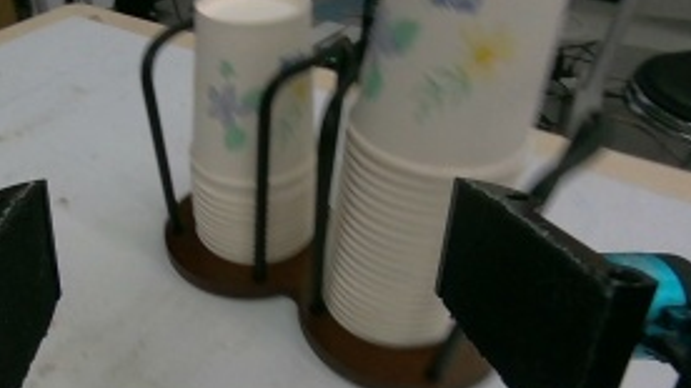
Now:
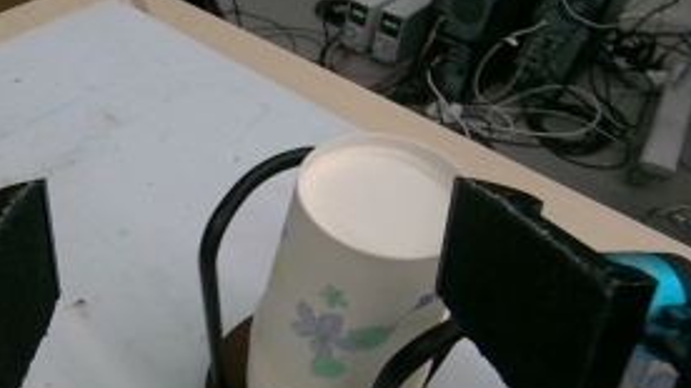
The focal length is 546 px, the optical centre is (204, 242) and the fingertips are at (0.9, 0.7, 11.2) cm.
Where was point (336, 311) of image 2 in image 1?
[231, 82]
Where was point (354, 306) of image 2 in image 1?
[242, 71]
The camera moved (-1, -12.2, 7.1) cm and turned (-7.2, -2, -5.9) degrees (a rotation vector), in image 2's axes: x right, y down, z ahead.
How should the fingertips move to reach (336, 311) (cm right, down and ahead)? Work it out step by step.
Same point in image 1: (231, 82)
Lens distortion: small
With the camera's turn undone = (231, 82) rotated by (7.2, 2, 5.9) degrees = (273, 9)
Disparity in y = 9 - 311 = -302 px
Pixels from centre = 9 - 242 = -233 px
Depth = (focal length · move down - pixels from centre · move ahead) / disparity = (546 · (-12.2) - (-233) · 7.1) / (-302) = (-6661.2 - (-1654.3)) / (-302) = -5006.9 / (-302) = 16.6 cm
Right of the camera = (x - centre x) · depth / focal length = (336 - 204) · 16.6 / 546 = 4.0 cm
Down from the camera = (y - centre y) · depth / focal length = (311 - 242) · 16.6 / 546 = 2.1 cm
Offset = (right, down, depth) - fingertips = (4.0, 2.1, 16.6) - (0.9, 0.7, 11.2) = (3.1, 1.4, 5.4) cm
Would the fingertips close on that exact spot? no
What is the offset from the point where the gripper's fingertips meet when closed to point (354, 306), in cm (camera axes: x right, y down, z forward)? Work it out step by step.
Same point in image 1: (242, 71)
Lens distortion: small
With the camera's turn undone = (242, 71) rotated by (7.2, 2, 5.9) degrees = (286, -2)
Disparity in y = -2 - 306 = -308 px
Pixels from centre = -2 - 242 = -244 px
Depth = (focal length · move down - pixels from centre · move ahead) / disparity = (546 · (-12.2) - (-244) · 7.1) / (-308) = (-6661.2 - (-1732.4)) / (-308) = -4928.8 / (-308) = 16.0 cm
Right of the camera = (x - centre x) · depth / focal length = (354 - 204) · 16.0 / 546 = 4.4 cm
Down from the camera = (y - centre y) · depth / focal length = (306 - 242) · 16.0 / 546 = 1.9 cm
Offset = (right, down, depth) - fingertips = (4.4, 1.9, 16.0) - (0.9, 0.7, 11.2) = (3.5, 1.2, 4.8) cm
Would the fingertips close on that exact spot? no
